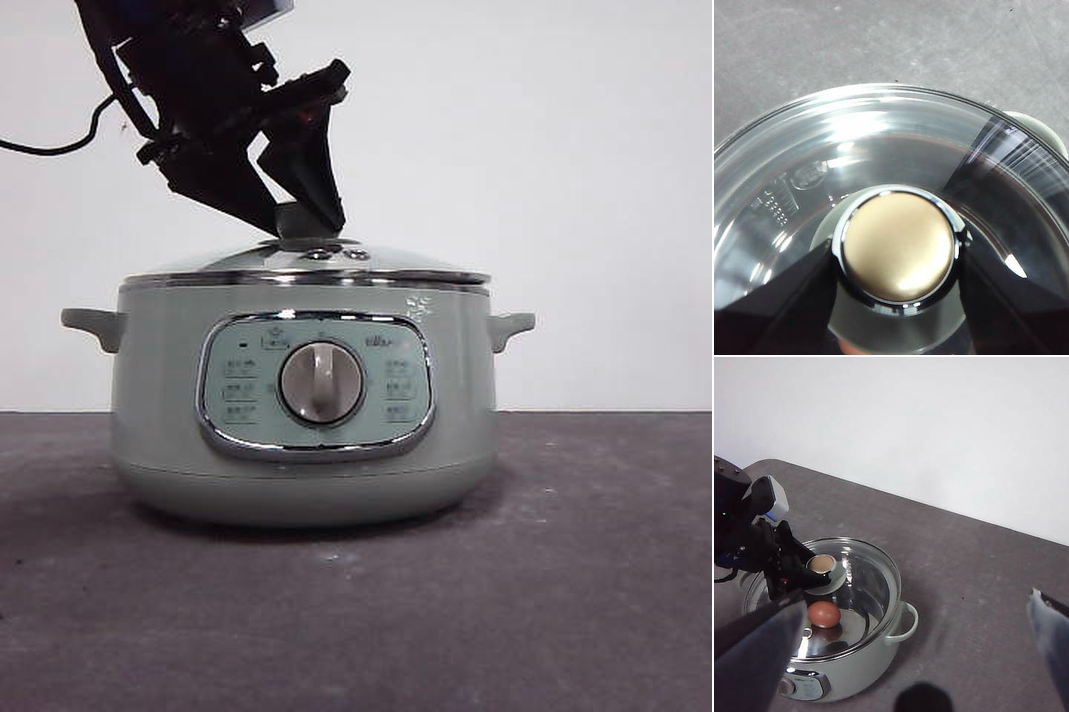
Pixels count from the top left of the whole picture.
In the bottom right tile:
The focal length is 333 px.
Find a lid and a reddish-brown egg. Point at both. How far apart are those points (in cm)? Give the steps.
Lid: at (864, 575), depth ~ 60.6 cm
Reddish-brown egg: at (824, 613), depth ~ 54.1 cm
Difference across the image ~ 7.6 cm
Depth difference = 60.6 - 54.1 = 6.5 cm
Distance = sqrt(difference across the image**2 + depth difference**2) = sqrt(7.6**2 + 6.5**2) = 10.0 cm
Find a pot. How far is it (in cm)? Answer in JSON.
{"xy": [860, 668], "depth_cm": 48.2}
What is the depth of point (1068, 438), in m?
0.72
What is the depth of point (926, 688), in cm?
55.9
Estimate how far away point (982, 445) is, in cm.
80.4
